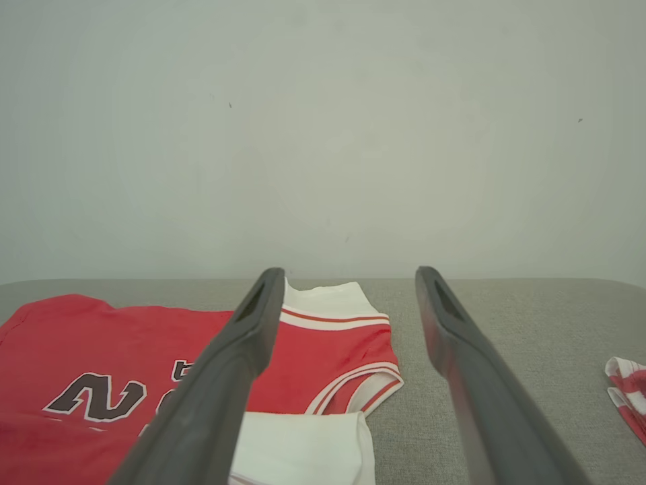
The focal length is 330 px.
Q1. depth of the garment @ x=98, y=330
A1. 36.8 centimeters.

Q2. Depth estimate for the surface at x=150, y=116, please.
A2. 58.9 centimeters.

